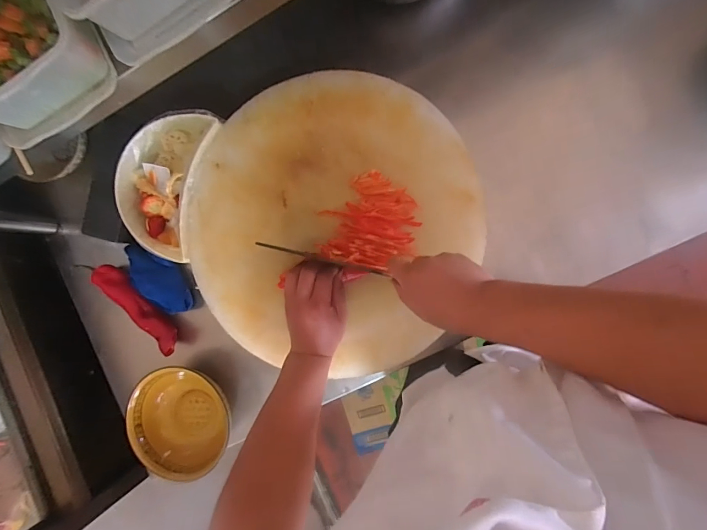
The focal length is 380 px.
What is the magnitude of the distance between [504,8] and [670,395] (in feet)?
1.997

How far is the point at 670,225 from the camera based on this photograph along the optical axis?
558mm

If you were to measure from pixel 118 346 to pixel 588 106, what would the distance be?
94.0 centimetres

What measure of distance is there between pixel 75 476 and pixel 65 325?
27.0cm

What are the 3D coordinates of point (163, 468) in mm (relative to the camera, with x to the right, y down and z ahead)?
(-325, 348, 649)

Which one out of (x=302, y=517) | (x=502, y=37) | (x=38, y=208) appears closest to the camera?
(x=302, y=517)

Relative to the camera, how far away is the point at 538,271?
59.6 centimetres

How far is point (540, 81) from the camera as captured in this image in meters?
0.631

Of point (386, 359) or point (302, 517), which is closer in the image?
point (302, 517)

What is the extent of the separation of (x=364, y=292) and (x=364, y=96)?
29.7 centimetres

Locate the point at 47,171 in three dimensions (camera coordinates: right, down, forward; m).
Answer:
(-0.578, -0.177, 0.718)

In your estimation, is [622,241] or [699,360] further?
[622,241]

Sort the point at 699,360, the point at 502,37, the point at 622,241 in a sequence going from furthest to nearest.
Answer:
the point at 502,37
the point at 622,241
the point at 699,360

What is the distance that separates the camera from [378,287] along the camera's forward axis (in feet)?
1.909

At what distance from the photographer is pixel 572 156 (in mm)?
584

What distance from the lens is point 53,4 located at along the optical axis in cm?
39.7

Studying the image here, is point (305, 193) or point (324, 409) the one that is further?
point (324, 409)

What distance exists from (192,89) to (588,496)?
2.494ft

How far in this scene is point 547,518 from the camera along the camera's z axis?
18.2 cm

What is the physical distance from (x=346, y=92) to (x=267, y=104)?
12.7 cm

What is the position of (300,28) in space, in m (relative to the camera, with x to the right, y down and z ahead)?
(-0.093, -0.414, 0.664)

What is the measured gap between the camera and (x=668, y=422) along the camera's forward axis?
0.276 m

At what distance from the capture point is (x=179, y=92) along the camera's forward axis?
0.671m
